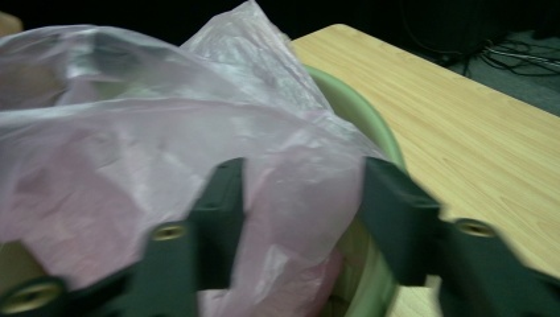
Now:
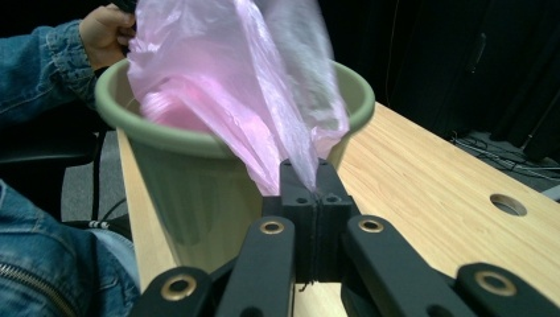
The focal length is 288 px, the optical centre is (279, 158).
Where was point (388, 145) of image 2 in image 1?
[419, 115]
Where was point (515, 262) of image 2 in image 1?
out of view
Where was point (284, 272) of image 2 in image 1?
on the gripper
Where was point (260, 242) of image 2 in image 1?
on the gripper
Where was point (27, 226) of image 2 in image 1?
out of view
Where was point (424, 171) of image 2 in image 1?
[471, 147]
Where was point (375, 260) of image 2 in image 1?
on the gripper
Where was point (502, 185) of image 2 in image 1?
out of view
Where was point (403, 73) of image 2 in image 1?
out of view
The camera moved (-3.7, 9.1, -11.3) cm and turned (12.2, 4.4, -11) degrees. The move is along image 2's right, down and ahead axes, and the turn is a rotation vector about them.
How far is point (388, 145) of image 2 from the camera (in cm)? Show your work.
Same point in image 1: (419, 115)
Lens distortion: small
Corrected for the turn = (419, 115) rotated by (-12.2, -4.4, 11) degrees = (392, 201)
Shift in y = 201 - 145 = 56 px
Pixels from centre = 201 - 158 = 43 px
Depth = (focal length * move down - pixels from centre * move ahead) / shift = (288 * 9.1 - 43 * (-11.3)) / 56 = (2620.8 - (-485.9)) / 56 = 3106.7 / 56 = 55.5 cm
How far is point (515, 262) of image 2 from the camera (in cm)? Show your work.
Same point in image 1: out of view, so can't triangulate
Depth ~ 35.2 cm
